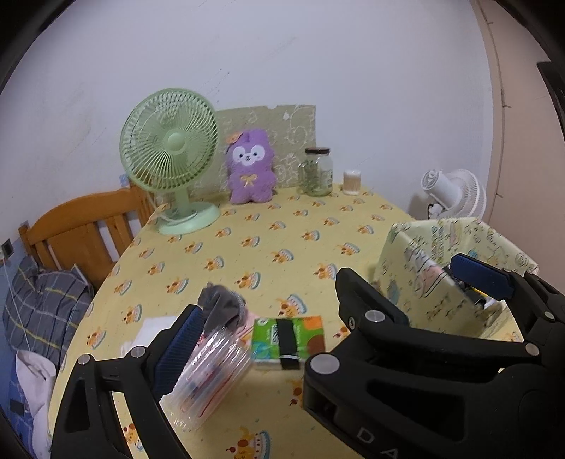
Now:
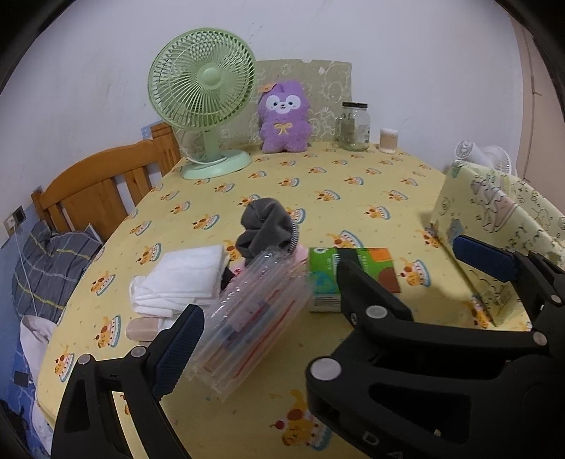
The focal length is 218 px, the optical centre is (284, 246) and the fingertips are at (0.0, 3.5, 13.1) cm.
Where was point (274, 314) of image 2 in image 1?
[224, 375]
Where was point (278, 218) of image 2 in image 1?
[224, 303]
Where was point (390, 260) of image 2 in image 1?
[320, 328]
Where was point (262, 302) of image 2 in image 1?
[214, 367]
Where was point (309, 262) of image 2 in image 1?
[253, 332]
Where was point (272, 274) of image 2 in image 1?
[220, 347]
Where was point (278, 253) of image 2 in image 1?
[224, 331]
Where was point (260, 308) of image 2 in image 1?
[213, 371]
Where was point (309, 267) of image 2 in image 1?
[252, 337]
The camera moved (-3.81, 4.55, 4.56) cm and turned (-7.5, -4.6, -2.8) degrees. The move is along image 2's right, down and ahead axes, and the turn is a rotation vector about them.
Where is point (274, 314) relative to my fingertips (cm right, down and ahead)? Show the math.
Match in image 1: (224, 375)
Lens distortion: too large to triangulate
Depth by eye ≈ 12.7 cm
Right of the camera = (x - centre x) * depth / focal length = (274 - 284) * 12.7 / 218 = -0.6 cm
Down from the camera = (y - centre y) * depth / focal length = (314 - 246) * 12.7 / 218 = 4.0 cm
Offset = (right, down, depth) - fingertips = (-0.6, 4.0, 12.7) - (0.0, 3.5, 13.1) = (-0.6, 0.5, -0.4) cm
Between the fingers? yes
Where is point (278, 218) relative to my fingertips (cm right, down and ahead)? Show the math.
Match in image 1: (224, 303)
Lens distortion: too large to triangulate
Depth by eye ≈ 15.7 cm
Right of the camera = (x - centre x) * depth / focal length = (278 - 284) * 15.7 / 218 = -0.4 cm
Down from the camera = (y - centre y) * depth / focal length = (218 - 246) * 15.7 / 218 = -2.0 cm
Offset = (right, down, depth) - fingertips = (-0.4, -2.0, 15.7) - (0.0, 3.5, 13.1) = (-0.4, -5.5, 2.6) cm
Between the fingers? no
